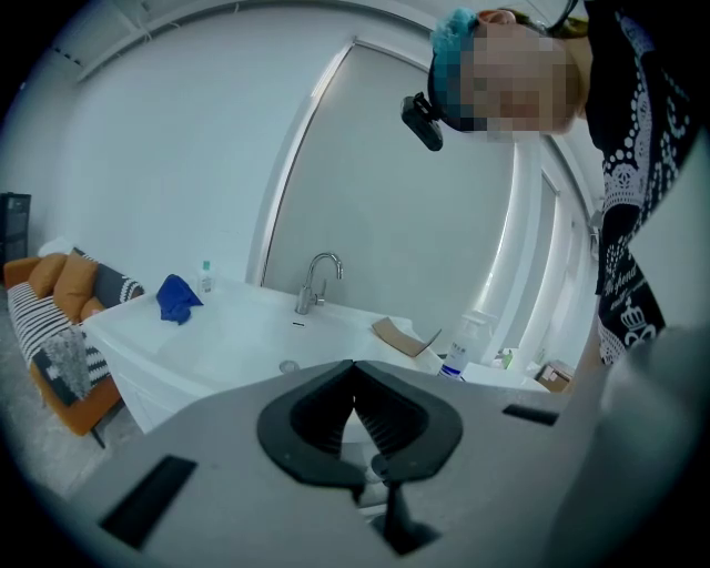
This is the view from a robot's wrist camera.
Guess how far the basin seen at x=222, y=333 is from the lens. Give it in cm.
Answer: It's 38.8cm away.
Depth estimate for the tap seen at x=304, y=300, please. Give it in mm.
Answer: Approximately 616mm.
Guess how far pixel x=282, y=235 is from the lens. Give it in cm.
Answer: Its depth is about 78.6cm.
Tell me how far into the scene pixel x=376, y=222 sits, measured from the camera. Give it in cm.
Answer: Maybe 86.1cm.
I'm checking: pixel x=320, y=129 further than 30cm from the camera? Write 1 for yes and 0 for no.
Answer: 1
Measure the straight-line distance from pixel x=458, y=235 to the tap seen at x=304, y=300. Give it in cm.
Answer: Roughly 102.4cm.
